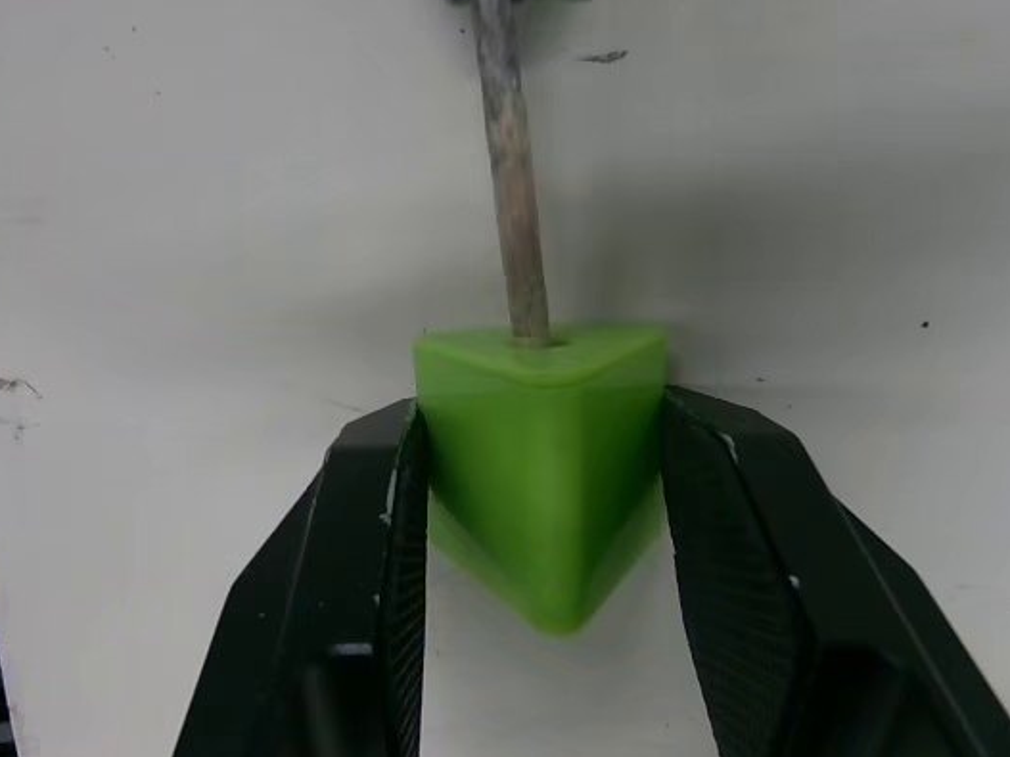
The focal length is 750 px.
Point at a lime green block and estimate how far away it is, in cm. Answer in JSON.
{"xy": [543, 434], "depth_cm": 7.7}
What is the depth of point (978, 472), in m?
0.096
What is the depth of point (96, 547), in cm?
10.7
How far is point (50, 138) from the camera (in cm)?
10.6
